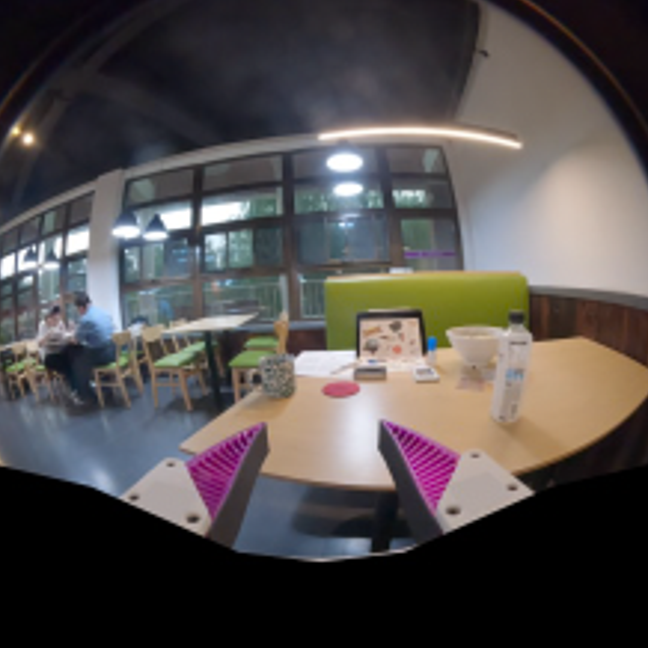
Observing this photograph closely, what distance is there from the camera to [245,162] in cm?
303.0

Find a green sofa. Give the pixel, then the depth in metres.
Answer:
(426, 298), 1.387 metres

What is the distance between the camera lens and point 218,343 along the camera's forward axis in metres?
3.133

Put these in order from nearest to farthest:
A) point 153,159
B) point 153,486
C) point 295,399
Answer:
point 153,486 < point 295,399 < point 153,159

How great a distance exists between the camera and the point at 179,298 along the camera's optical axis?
3.324 metres

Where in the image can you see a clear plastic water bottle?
(515,376)

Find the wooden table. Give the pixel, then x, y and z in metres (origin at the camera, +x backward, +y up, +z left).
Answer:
(435,420), at (-0.416, -0.174, -0.202)

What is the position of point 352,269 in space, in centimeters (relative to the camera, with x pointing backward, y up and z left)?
(-322.8, 69.6, -35.7)

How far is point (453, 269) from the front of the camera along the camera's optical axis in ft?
10.261

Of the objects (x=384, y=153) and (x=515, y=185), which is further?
(x=384, y=153)

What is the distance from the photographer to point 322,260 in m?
3.259

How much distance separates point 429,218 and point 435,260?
22.30 inches

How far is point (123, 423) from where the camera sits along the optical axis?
1657 mm

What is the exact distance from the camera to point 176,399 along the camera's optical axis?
230.2cm

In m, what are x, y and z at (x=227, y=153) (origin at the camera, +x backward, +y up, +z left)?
(-2.808, 2.353, 1.323)

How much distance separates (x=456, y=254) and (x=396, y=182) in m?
1.243

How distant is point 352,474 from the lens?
0.304 metres

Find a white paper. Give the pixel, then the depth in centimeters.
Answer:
(325, 367), 82.1 centimeters

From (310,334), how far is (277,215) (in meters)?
1.619

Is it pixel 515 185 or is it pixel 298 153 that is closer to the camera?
pixel 515 185

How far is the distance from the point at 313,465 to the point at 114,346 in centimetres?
270.4
